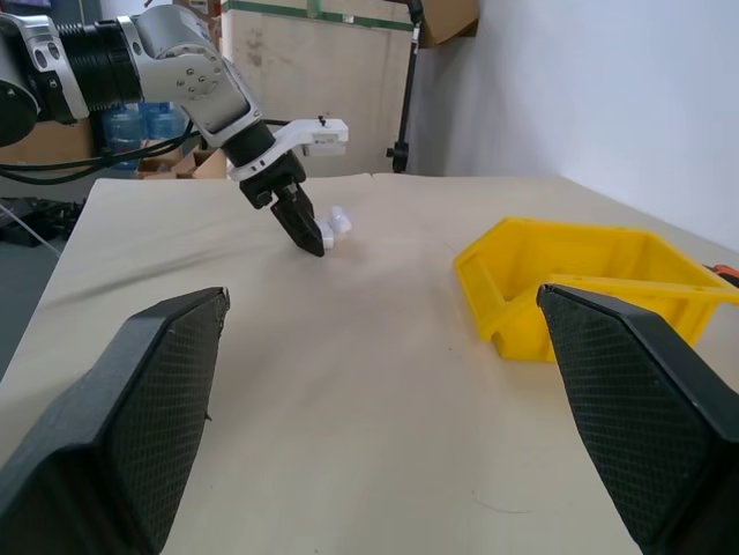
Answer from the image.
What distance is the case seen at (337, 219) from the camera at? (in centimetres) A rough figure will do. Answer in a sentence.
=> The case seen at (337, 219) sits 51cm from the camera.
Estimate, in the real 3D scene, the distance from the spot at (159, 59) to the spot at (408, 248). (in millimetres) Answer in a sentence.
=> The 3D distance between the spot at (159, 59) and the spot at (408, 248) comes to 316mm.
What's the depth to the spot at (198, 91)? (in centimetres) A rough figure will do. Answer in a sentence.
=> From where the picture was taken, the spot at (198, 91) is about 37cm away.
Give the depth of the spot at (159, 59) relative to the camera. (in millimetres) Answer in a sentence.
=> The depth of the spot at (159, 59) is 335mm.
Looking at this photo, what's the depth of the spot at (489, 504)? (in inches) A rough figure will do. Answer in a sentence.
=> Relative to the camera, the spot at (489, 504) sits at a depth of 10in.
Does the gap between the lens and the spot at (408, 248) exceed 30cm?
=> Yep.
